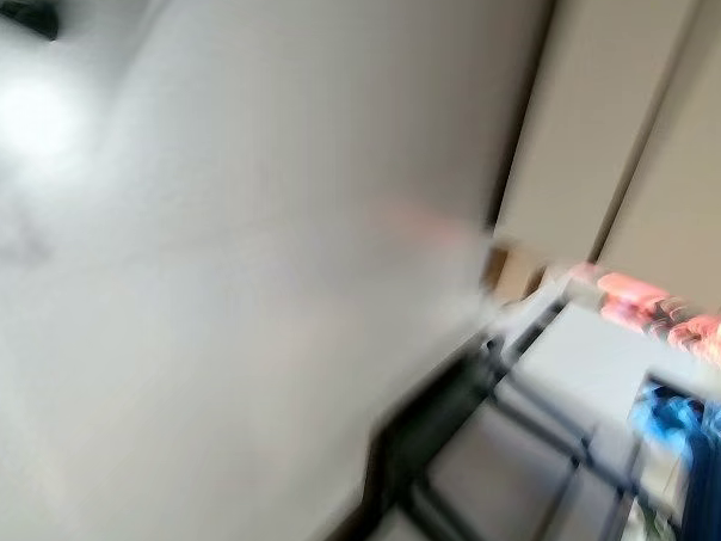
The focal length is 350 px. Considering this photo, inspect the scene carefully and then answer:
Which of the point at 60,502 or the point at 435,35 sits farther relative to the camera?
the point at 435,35

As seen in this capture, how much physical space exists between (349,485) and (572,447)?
809mm

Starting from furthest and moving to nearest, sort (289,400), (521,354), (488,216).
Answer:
(521,354) → (488,216) → (289,400)

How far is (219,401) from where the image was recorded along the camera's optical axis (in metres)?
0.596

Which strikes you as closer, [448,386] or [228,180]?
[228,180]

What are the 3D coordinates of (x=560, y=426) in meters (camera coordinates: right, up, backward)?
(0.721, -0.569, -1.335)

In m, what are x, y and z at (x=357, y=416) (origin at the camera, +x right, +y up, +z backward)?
(-0.010, -0.385, -0.930)

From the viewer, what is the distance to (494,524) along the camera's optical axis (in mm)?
1085

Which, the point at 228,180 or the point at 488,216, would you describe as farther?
the point at 488,216

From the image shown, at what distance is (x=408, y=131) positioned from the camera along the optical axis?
753 millimetres

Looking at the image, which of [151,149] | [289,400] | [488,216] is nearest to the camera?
[151,149]

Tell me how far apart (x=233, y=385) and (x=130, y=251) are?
29.5cm

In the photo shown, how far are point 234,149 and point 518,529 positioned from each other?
4.209ft

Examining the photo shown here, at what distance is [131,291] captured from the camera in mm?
446

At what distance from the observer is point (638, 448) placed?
4.293 feet

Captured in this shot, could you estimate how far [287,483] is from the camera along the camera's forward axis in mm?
798

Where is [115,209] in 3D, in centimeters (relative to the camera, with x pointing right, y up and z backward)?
(-29.5, 7.3, -40.9)

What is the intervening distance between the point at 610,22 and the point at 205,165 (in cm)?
89.3

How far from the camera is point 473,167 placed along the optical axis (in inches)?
38.81

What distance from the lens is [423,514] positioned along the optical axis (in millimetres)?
1064

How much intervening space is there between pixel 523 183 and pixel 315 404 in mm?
780

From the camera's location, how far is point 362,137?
664mm

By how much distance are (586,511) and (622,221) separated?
2.923ft
